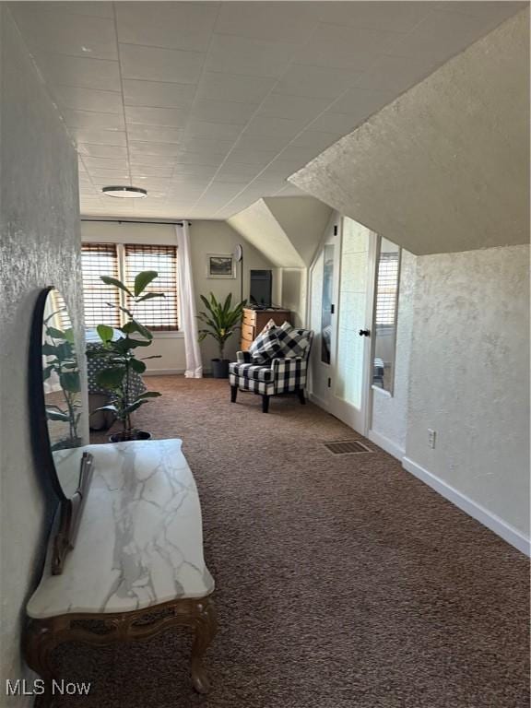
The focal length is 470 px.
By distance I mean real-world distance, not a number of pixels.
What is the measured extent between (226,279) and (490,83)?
521cm

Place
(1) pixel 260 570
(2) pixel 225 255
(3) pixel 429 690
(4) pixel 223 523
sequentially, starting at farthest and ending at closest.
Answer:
1. (2) pixel 225 255
2. (4) pixel 223 523
3. (1) pixel 260 570
4. (3) pixel 429 690

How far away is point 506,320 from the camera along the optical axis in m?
2.50

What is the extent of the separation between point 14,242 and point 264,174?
2.48 m

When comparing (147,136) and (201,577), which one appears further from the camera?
(147,136)

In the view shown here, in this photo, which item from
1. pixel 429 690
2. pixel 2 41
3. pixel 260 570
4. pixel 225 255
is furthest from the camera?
pixel 225 255

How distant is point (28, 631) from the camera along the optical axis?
54.0 inches

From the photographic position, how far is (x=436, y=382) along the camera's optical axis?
3.10 meters

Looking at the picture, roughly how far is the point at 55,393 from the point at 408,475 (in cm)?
254

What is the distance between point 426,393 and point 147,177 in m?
2.67

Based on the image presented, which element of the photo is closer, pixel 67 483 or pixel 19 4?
pixel 19 4

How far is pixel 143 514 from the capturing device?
1.83 meters

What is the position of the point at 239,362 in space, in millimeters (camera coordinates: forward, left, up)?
(5367, 302, -101)

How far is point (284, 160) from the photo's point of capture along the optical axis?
309cm

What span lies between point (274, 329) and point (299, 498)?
2.70 m

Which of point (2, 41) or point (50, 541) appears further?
point (50, 541)

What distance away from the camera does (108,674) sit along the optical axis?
5.41 ft

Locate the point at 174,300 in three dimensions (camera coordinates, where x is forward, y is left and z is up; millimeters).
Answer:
(6590, 1283, 762)

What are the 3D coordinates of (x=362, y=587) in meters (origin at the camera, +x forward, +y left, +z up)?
(2.15, -0.45, -1.08)

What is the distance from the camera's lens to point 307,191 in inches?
141

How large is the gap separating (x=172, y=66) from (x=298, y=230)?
3.25 m

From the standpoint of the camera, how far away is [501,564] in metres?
2.33

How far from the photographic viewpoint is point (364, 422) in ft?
13.7
